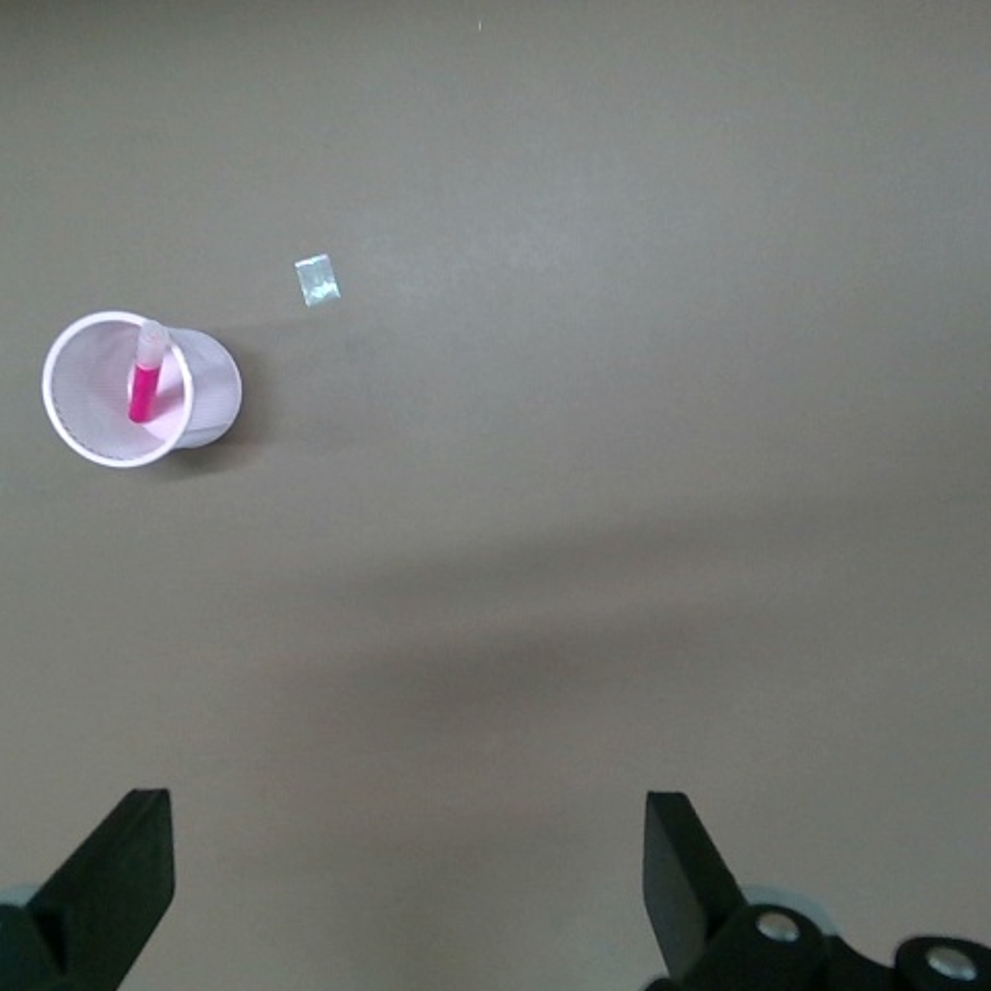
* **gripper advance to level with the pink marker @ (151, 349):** 301 mm
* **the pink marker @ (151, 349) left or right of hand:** left
